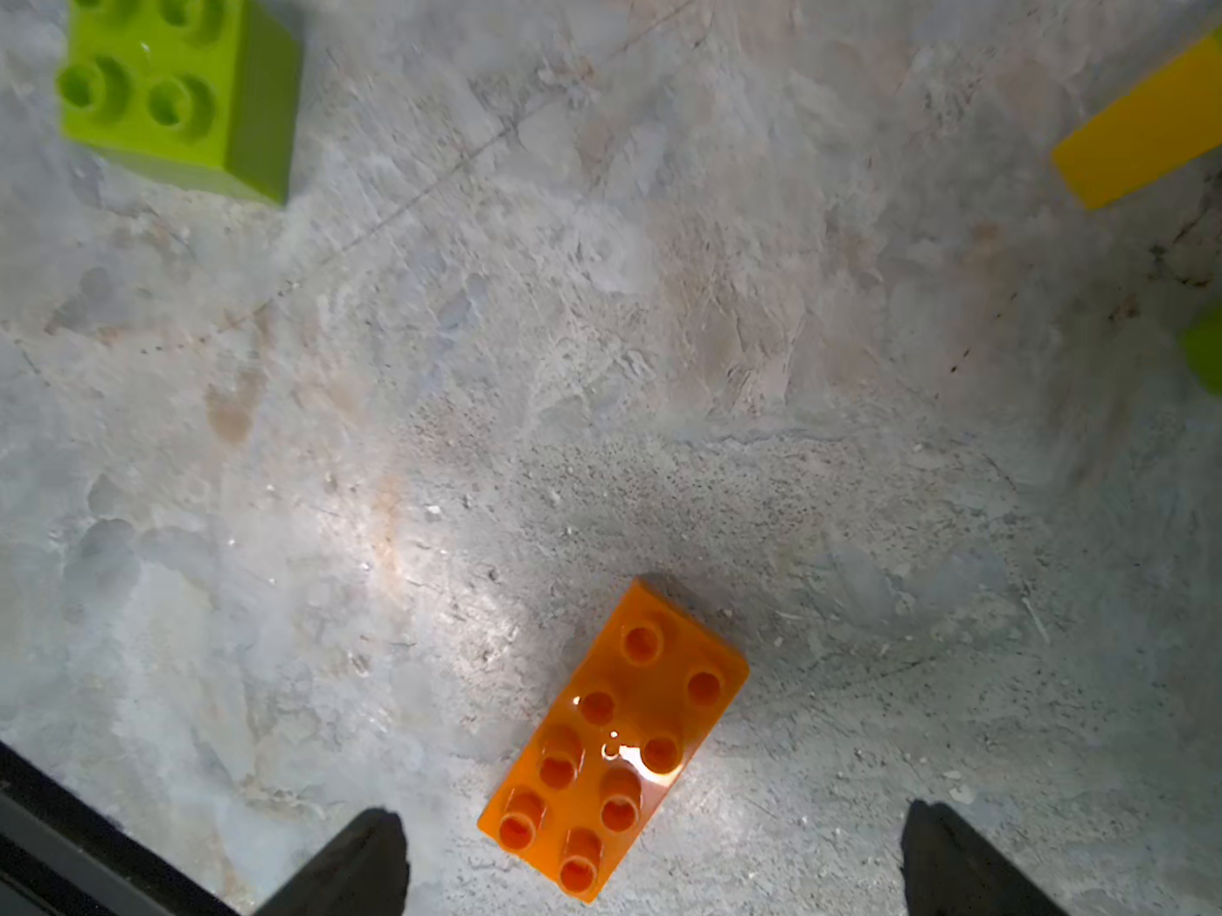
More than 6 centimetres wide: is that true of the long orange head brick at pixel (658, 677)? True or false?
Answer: false
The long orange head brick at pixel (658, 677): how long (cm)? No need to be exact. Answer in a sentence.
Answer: Measured along its longest side, the long orange head brick at pixel (658, 677) is about 6 centimetres.
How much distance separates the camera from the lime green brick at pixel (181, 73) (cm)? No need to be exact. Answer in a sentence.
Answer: The lime green brick at pixel (181, 73) lies at roughly 11 centimetres from the camera.
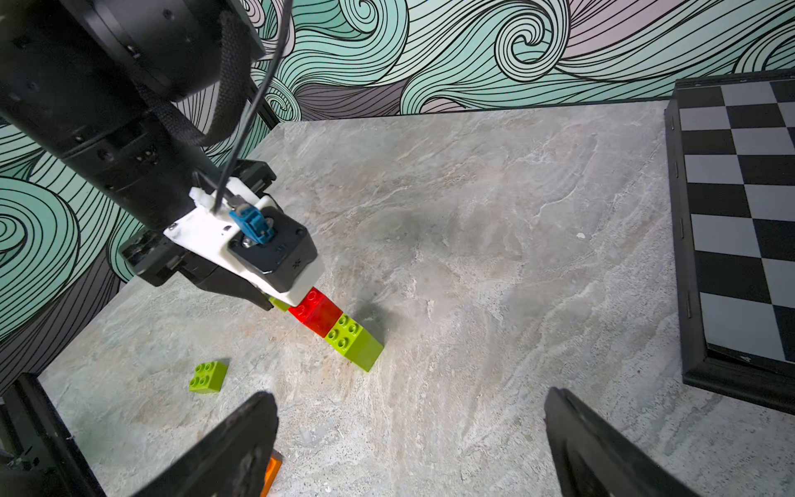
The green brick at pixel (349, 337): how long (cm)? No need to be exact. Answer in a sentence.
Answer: Measured along its longest side, the green brick at pixel (349, 337) is about 6 centimetres.
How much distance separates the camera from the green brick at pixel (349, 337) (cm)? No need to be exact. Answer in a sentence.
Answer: The green brick at pixel (349, 337) lies at roughly 29 centimetres from the camera.
